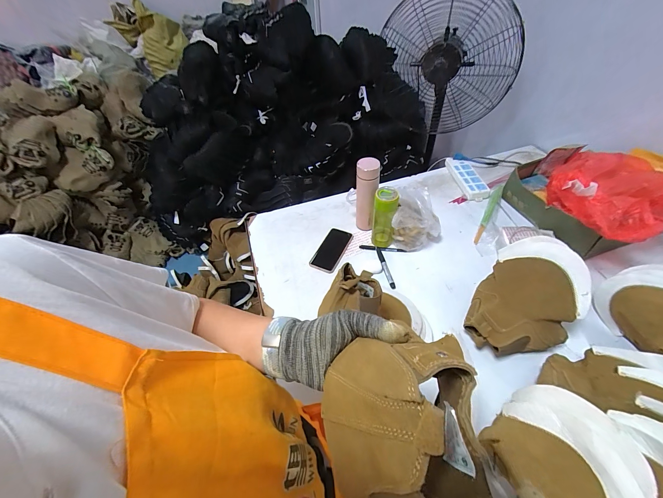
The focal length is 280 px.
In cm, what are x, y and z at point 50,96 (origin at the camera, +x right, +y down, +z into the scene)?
(-160.5, -87.1, 160.3)

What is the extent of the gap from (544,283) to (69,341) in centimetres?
77.1

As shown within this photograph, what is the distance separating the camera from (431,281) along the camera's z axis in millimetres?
799

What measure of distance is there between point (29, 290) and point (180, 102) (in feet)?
6.039

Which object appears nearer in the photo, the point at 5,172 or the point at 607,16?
the point at 607,16

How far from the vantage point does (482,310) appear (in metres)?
0.647

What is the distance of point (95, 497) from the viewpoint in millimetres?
138

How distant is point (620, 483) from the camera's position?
32.9 cm

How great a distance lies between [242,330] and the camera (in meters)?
0.334

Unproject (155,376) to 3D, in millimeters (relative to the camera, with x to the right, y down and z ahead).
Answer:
(-129, 93, 205)

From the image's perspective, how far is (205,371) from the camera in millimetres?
246

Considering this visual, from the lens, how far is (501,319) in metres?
0.617

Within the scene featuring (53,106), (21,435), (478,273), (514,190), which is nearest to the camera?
(21,435)

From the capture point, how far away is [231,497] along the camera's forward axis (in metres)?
0.197

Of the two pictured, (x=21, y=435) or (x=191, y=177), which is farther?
(x=191, y=177)

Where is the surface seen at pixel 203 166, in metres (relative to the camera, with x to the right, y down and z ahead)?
(-0.754, -0.485, 1.647)

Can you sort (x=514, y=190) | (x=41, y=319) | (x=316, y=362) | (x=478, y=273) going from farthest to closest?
(x=514, y=190)
(x=478, y=273)
(x=316, y=362)
(x=41, y=319)

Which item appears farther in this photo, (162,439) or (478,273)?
(478,273)

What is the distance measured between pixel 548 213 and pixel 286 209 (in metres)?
0.842

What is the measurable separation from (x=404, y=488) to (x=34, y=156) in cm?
214.2

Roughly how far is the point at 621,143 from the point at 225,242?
1.965 m

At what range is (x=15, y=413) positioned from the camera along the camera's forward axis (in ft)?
0.453

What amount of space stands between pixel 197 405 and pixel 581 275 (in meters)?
0.738
